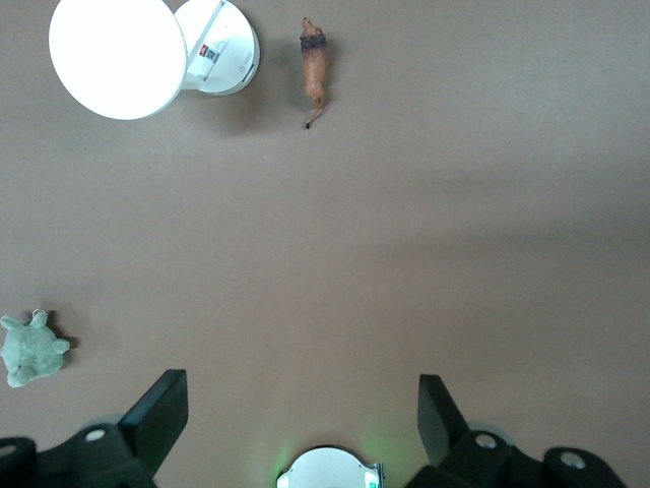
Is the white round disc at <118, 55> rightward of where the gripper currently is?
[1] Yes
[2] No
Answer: [2] No
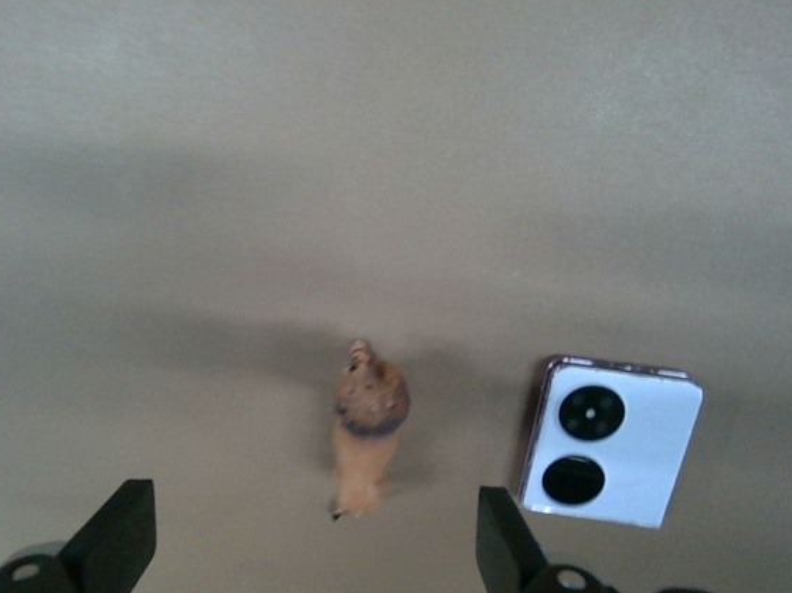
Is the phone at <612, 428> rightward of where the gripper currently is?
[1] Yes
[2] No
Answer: [1] Yes
